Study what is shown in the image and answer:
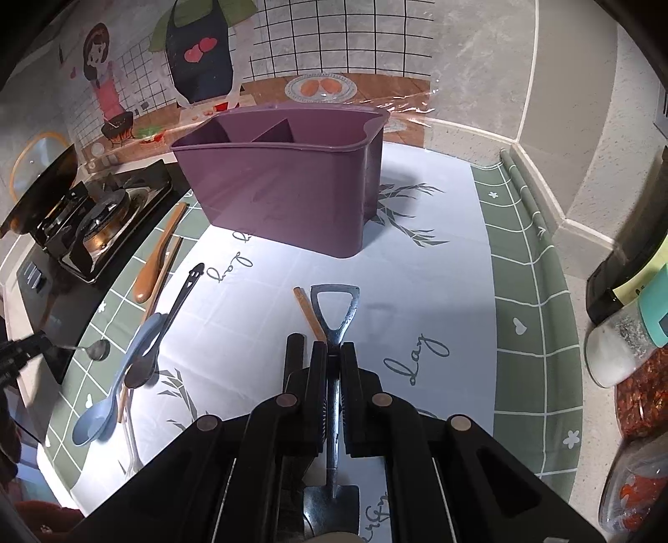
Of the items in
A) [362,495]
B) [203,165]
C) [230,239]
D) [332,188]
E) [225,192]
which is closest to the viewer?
[362,495]

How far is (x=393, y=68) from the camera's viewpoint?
0.260 metres

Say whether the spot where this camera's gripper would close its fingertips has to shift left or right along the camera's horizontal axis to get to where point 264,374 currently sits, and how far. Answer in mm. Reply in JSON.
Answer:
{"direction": "left", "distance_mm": 48}

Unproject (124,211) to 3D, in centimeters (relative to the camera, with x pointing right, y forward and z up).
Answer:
(-31.9, 28.4, 11.1)

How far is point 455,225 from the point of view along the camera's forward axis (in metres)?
0.240

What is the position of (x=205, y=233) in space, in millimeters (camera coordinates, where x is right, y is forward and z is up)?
(-143, 259, 57)

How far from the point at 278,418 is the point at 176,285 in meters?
0.206

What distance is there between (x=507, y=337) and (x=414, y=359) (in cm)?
8.1

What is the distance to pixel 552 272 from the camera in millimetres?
168

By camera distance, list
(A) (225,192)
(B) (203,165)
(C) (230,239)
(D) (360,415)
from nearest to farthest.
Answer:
(D) (360,415), (B) (203,165), (A) (225,192), (C) (230,239)

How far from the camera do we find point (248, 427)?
2.46 inches

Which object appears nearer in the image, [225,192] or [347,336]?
[347,336]

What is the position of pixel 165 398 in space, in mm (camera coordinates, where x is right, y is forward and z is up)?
(-128, 152, -88)

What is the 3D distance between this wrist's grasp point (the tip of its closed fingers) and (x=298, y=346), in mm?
54

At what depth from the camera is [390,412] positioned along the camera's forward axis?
0.226 feet

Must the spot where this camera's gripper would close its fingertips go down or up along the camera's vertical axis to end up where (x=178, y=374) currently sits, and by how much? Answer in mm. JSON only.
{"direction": "down", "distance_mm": 33}

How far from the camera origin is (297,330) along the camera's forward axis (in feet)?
0.604

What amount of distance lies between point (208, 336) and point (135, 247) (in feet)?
0.616

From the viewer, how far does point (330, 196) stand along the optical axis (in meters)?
0.169

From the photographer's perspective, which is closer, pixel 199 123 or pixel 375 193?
pixel 375 193

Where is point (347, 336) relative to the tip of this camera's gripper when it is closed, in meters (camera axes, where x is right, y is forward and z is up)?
(0.009, 0.049, -0.001)

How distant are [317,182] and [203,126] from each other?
0.165m

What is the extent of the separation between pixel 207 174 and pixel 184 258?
0.094 meters

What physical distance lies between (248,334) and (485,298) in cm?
19.2

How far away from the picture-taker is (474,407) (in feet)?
0.454

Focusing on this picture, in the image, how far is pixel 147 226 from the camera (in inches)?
10.88

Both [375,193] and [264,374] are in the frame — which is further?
[375,193]
